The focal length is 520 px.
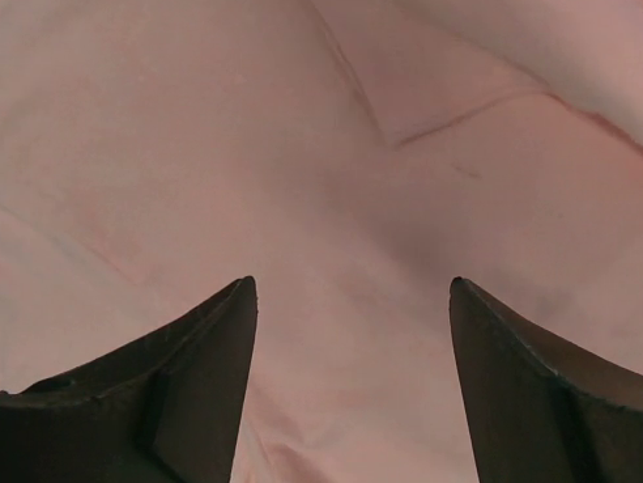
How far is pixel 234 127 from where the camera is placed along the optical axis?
0.654 ft

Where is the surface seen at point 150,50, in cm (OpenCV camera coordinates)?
(-6.5, -7.3, 19.9)

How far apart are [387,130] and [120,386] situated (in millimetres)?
134

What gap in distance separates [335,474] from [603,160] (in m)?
0.182

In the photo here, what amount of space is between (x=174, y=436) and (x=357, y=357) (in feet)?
0.463

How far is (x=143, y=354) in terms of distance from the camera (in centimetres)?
9.2

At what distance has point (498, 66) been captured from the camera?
16.3 centimetres

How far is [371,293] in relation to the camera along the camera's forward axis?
0.206m

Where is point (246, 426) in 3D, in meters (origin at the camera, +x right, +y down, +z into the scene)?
(-0.036, 0.088, 0.250)

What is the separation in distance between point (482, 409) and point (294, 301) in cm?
11.8

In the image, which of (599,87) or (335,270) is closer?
(599,87)

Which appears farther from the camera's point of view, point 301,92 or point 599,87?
point 301,92

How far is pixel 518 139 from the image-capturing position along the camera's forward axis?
0.169 m

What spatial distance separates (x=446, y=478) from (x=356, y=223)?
124 mm

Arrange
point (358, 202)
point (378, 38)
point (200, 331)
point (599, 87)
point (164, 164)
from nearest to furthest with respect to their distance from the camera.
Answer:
point (200, 331), point (599, 87), point (378, 38), point (358, 202), point (164, 164)

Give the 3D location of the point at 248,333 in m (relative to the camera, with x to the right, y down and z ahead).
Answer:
(-0.019, 0.024, 0.140)

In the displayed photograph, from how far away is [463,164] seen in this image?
177 millimetres

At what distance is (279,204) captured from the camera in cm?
20.5

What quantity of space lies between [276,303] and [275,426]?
0.065m

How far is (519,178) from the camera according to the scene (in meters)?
0.173

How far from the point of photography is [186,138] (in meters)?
0.207

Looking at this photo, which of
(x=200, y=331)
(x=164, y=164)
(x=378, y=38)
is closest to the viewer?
(x=200, y=331)

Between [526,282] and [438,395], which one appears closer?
[526,282]
